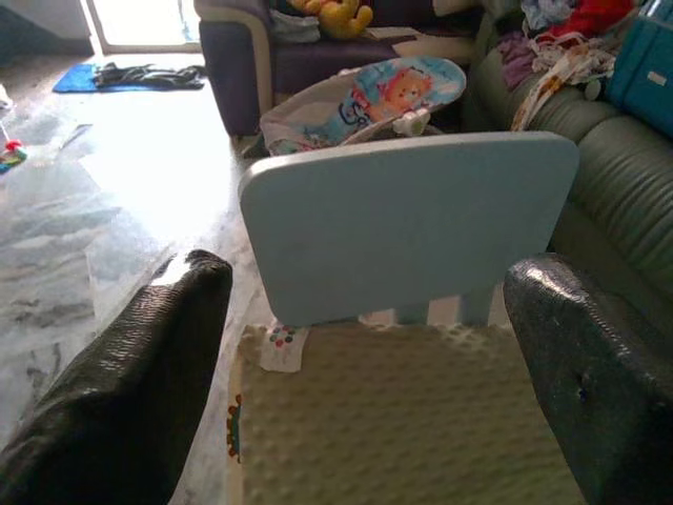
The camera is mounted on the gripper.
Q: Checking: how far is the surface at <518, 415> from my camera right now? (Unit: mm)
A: Its depth is about 458mm.
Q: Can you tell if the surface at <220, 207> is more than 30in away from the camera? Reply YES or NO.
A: YES
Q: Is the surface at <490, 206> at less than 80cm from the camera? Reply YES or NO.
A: YES
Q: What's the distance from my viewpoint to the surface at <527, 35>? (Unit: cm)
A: Looks like 130.2cm.
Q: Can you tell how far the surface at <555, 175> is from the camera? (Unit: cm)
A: Somewhere near 47.4cm.
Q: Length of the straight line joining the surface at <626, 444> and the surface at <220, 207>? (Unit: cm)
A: Roughly 138.5cm.
